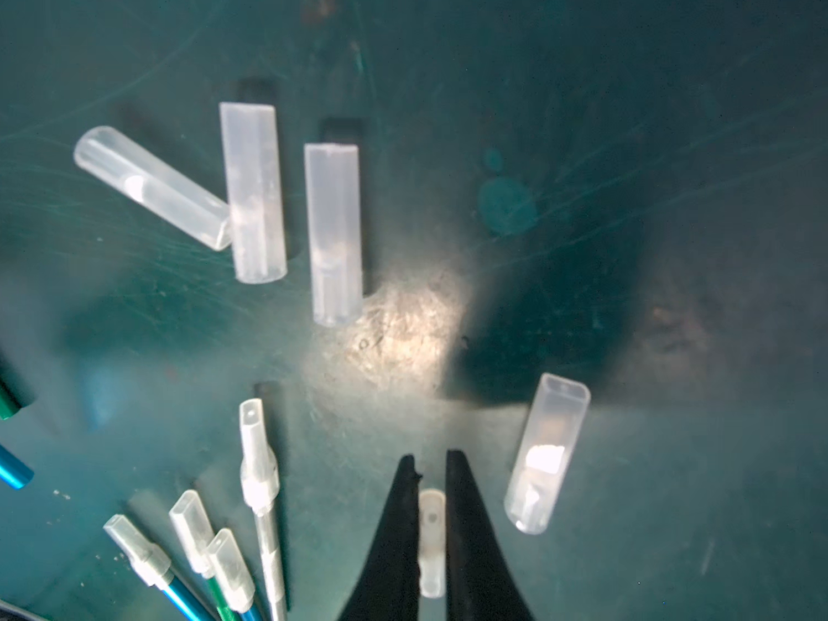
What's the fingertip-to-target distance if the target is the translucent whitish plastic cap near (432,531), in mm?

Close to 16 millimetres.

